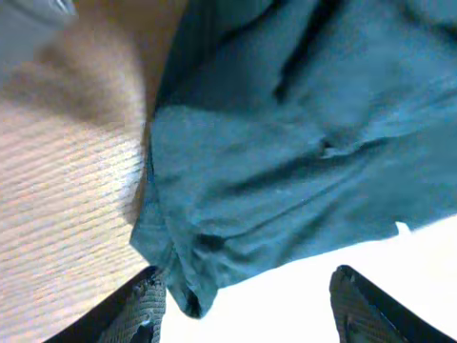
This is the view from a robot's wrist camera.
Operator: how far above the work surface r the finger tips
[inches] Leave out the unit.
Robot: 2.4
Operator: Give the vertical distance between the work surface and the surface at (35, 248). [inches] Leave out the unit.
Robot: 0.0
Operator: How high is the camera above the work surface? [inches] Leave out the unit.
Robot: 5.1
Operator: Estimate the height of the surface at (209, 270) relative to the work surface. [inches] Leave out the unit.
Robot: 0.6
